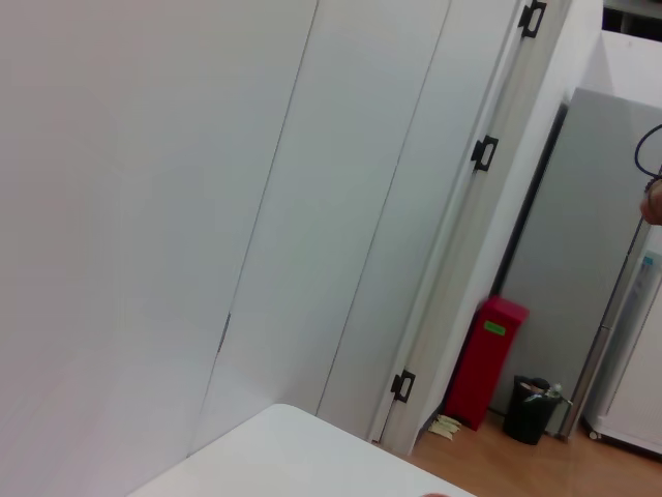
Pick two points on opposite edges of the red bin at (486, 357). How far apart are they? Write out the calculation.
Actual size ≈ 63.8 cm
Edges: (457, 418), (507, 300)
Apparent size = √((507 - 457)² + (418 - 300)²) = 128 px
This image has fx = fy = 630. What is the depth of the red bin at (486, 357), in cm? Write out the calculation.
Depth = focal length · actual size / apparent size = 630 · 63.8 / 128 = 314.0 cm
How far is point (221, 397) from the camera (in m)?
0.672
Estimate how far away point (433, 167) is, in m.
1.147
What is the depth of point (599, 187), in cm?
309.6
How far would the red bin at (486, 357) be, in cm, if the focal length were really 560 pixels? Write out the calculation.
Depth = focal length · actual size / apparent size = 560 · 63.8 / 128 = 279.1 cm
